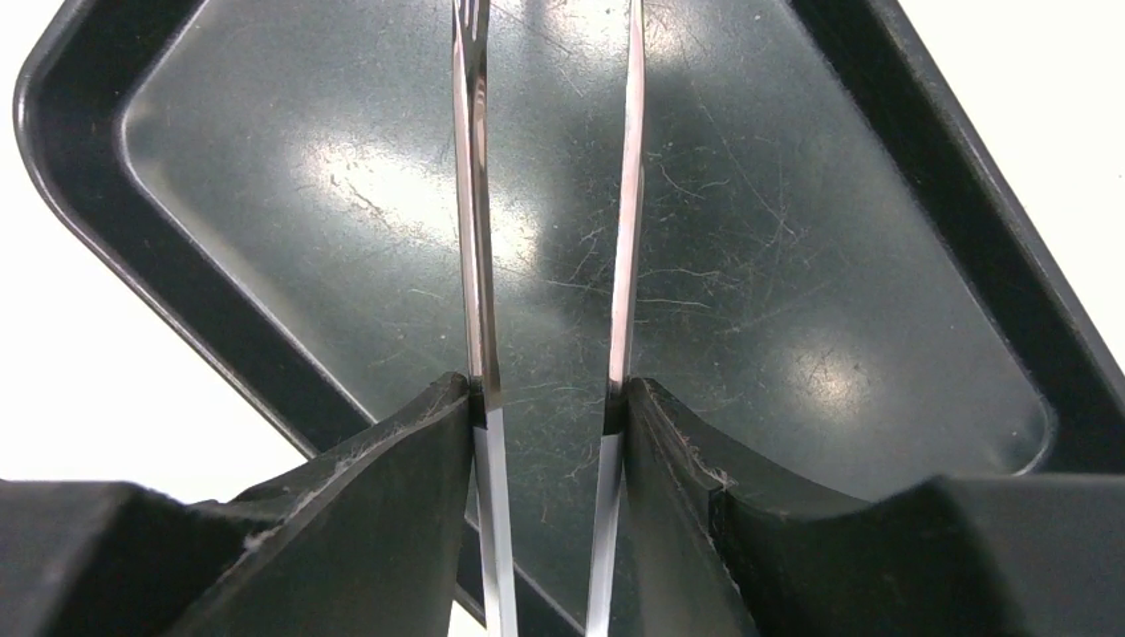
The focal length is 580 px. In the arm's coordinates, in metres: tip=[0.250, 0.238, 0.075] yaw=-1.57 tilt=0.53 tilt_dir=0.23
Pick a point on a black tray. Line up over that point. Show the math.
Black tray: pixel (865, 328)
Going straight down, the gripper lands at: (574, 304)
Error right in the image: about 0.103 m
Error up in the image: about -0.004 m
Image right, in the arm's axes = (cos(yaw), sin(yaw)) = (cos(-1.57), sin(-1.57)) = (0.001, -1.000)
Image up, in the arm's axes = (-sin(yaw), cos(yaw)) = (1.000, 0.001)
Move = error right * image right + error up * image up = 0.103 * (0.001, -1.000) + (-0.004) * (1.000, 0.001) = (-0.004, -0.103) m
Goal = tip + move = (0.250, 0.238) + (-0.004, -0.103) = (0.246, 0.135) m
Length of the move = sqrt((-0.004)^2 + (-0.103)^2) = 0.103 m
Already lined up (within 0.02 m)? 0.103 >= 0.02, so no
